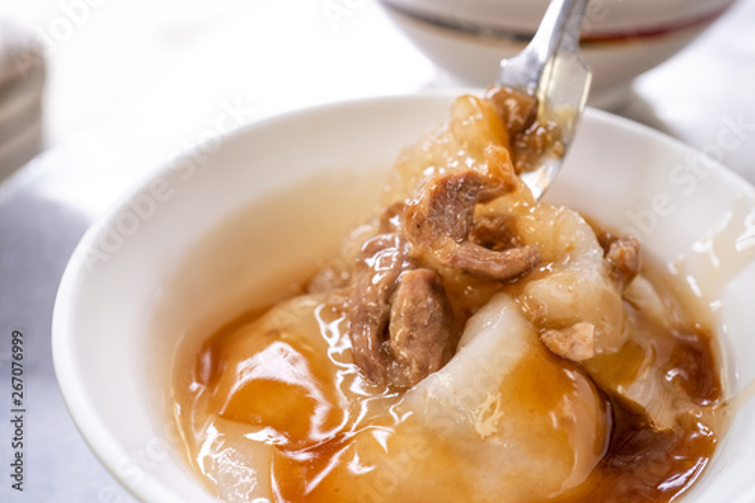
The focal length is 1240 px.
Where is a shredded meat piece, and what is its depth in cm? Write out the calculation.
Position in the image: (397, 314)
Endpoints: (381, 234), (411, 385)
Apparent size = √((411 - 381)² + (385 - 234)²) = 154 px
Real size ≈ 2.6 cm
Depth = focal length · real size / apparent size = 1240 · 2.6 / 154 = 20.9 cm
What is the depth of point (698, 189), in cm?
23.5
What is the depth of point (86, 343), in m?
0.198
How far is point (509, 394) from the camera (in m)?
0.196
